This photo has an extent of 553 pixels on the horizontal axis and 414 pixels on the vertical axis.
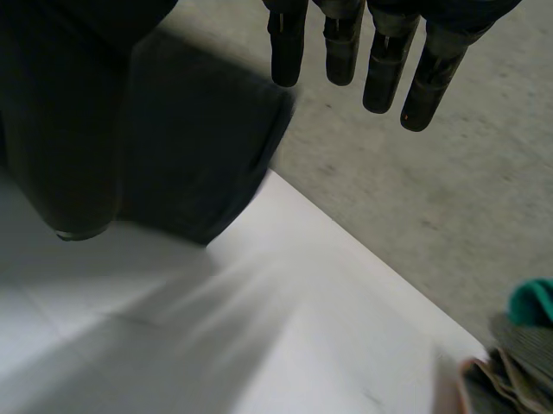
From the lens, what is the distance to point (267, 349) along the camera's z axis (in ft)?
0.857

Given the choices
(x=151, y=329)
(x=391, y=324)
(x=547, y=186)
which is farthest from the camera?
(x=547, y=186)

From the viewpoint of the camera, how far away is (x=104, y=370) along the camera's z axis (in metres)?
0.177

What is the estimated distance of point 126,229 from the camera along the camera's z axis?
10.84 inches

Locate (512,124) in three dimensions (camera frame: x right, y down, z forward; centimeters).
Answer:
(38.9, -13.0, 54.8)

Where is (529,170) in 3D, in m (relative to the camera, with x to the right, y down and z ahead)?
(0.418, -0.055, 0.550)

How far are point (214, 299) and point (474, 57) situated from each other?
1.863 ft

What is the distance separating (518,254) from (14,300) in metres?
0.682

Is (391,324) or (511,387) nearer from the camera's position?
(511,387)

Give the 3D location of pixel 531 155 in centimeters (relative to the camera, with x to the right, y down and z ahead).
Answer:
(41.9, -7.9, 54.6)

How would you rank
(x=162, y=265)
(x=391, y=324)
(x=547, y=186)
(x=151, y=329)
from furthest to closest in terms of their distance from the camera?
(x=547, y=186) → (x=391, y=324) → (x=162, y=265) → (x=151, y=329)

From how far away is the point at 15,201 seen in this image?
0.231m

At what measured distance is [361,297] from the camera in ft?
1.459

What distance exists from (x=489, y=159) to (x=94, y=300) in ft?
1.999

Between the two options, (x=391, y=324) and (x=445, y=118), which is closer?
(x=391, y=324)

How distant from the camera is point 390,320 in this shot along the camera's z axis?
441 mm

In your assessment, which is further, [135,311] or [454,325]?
[454,325]

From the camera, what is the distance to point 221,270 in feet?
1.013

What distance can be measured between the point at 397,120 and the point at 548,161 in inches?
9.54

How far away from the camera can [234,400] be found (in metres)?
0.209

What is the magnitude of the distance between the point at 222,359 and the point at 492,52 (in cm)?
61.0

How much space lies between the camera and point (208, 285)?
0.280m

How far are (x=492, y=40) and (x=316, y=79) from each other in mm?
291
